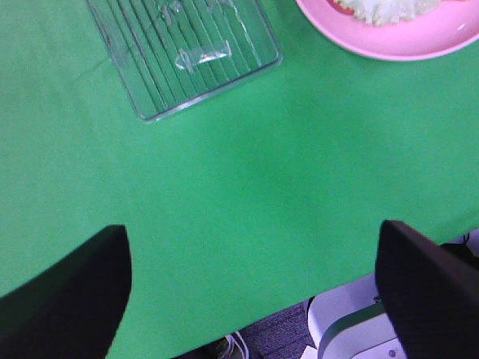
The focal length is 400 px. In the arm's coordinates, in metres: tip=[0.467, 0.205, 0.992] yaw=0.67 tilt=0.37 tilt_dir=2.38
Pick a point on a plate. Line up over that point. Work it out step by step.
Plate: pixel (457, 23)
Where the gripper would land: (260, 179)
Offset right in the picture ~ 0.176 m
Offset up in the picture ~ 0.146 m
Picture right, in the arm's axes = (cos(yaw), sin(yaw)) = (cos(0.67), sin(0.67)) = (0.784, 0.621)
Picture up, in the arm's axes = (-sin(yaw), cos(yaw)) = (-0.621, 0.784)
Move = offset right * picture right + offset up * picture up = 0.176 * (0.784, 0.621) + 0.146 * (-0.621, 0.784) = (0.047, 0.224) m
Goal = tip + move = (0.467, 0.205) + (0.047, 0.224) = (0.514, 0.429) m
Length of the move = sqrt(0.047**2 + 0.224**2) = 0.229 m
Lined up before moving (within 0.02 m)? 0.229 >= 0.02, so no
